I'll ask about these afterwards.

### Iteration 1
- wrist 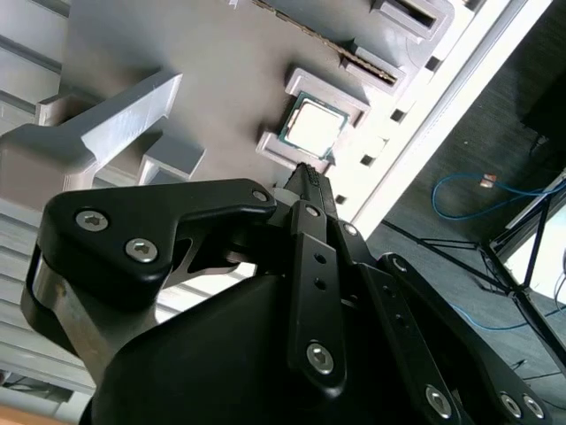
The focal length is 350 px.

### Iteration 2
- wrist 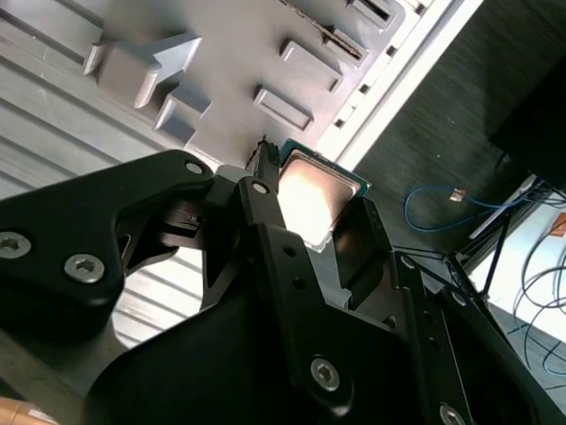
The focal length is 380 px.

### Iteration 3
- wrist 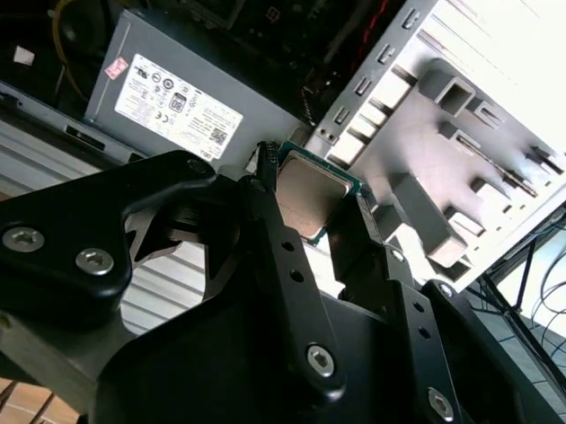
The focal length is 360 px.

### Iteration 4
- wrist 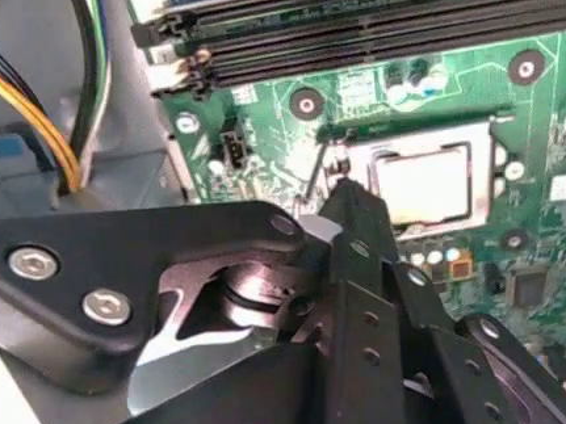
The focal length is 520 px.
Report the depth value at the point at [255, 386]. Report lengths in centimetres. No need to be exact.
8 centimetres.
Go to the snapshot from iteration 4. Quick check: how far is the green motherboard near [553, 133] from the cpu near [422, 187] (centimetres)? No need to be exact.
5 centimetres.
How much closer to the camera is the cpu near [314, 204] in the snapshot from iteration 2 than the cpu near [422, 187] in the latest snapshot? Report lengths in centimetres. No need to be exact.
4 centimetres.
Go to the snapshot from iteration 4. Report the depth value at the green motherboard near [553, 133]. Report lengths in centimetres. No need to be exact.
19 centimetres.
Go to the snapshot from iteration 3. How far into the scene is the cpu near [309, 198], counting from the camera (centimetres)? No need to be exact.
15 centimetres.
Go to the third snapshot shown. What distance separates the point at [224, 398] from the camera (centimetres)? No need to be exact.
6 centimetres.
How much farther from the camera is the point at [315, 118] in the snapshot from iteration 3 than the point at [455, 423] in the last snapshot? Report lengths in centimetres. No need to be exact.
19 centimetres.
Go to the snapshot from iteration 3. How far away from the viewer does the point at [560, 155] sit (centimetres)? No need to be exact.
42 centimetres.
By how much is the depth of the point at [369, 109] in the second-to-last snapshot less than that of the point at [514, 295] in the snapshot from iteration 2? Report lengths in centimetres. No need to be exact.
100 centimetres.
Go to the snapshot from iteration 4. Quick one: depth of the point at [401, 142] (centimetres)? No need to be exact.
19 centimetres.
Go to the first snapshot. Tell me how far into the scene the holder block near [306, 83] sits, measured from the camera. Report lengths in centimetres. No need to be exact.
23 centimetres.
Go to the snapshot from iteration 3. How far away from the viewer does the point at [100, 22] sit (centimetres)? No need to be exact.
35 centimetres.
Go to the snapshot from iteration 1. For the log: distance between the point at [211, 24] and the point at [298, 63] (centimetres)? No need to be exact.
6 centimetres.
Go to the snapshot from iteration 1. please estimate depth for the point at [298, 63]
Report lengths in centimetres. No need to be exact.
23 centimetres.
